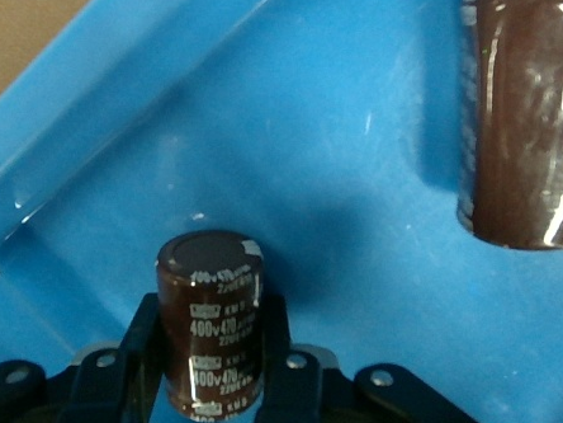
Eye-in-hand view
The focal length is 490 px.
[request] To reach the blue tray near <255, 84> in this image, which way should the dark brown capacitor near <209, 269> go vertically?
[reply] up
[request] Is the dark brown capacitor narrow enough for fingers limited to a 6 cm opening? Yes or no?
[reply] Yes.
